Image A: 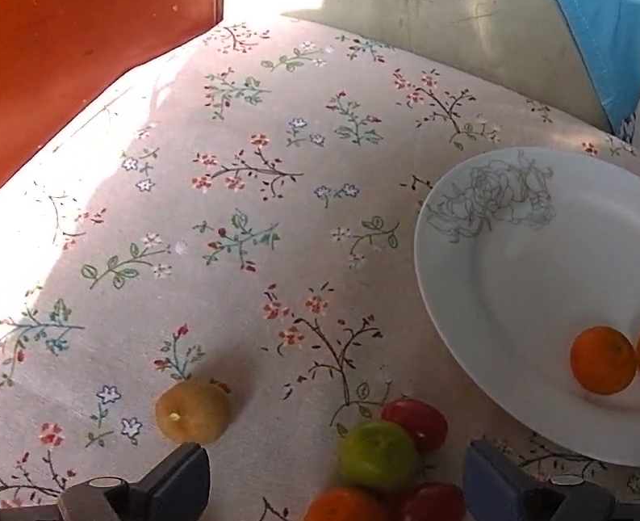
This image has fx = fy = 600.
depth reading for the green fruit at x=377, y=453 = 20.3 cm
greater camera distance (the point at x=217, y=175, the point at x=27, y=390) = the point at x=217, y=175
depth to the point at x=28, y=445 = 21.5 cm
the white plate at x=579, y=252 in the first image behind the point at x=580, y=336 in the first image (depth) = 5.8 cm
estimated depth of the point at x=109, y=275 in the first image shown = 27.8 cm
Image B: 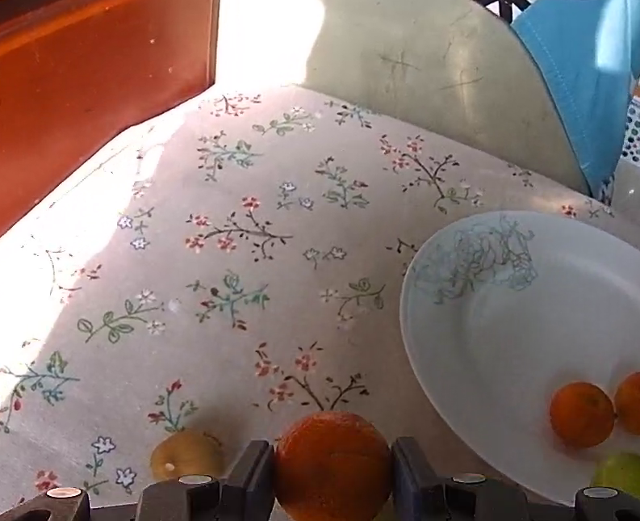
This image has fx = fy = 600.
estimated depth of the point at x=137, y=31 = 36.8 cm
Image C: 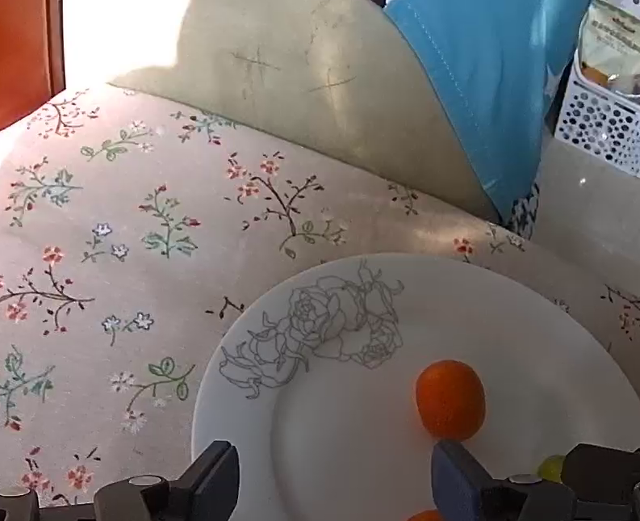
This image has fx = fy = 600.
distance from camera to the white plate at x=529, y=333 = 28.0 cm
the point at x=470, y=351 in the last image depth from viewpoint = 27.4 cm
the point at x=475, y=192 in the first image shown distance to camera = 31.8 cm
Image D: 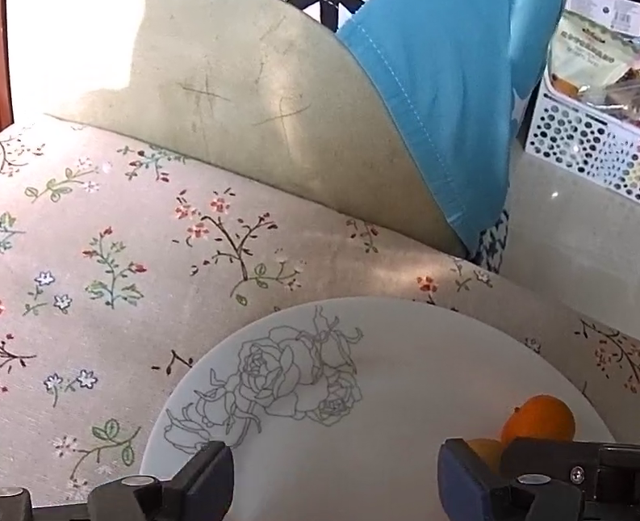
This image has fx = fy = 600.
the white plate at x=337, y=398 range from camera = 24.9 cm
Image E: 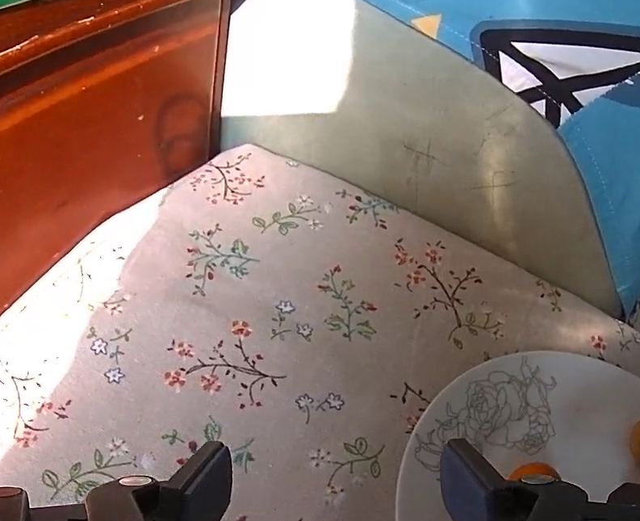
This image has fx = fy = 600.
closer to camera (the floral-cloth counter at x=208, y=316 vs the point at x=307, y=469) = the point at x=307, y=469
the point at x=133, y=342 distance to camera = 30.1 cm
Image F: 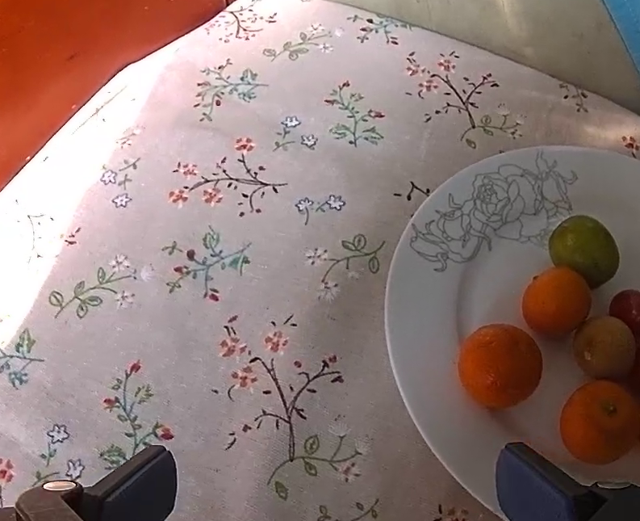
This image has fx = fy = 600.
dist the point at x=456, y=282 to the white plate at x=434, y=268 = 1.1 cm
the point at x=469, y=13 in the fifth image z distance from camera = 31.1 cm
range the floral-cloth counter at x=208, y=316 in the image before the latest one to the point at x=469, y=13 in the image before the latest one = 22.1 cm
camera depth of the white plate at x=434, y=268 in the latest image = 25.4 cm
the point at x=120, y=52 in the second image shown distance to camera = 36.1 cm
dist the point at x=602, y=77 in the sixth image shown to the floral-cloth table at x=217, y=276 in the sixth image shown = 25.0 cm
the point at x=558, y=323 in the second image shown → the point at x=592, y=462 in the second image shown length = 9.0 cm
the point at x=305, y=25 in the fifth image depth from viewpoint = 37.0 cm
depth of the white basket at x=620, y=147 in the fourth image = 105.8 cm
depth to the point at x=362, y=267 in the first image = 29.0 cm
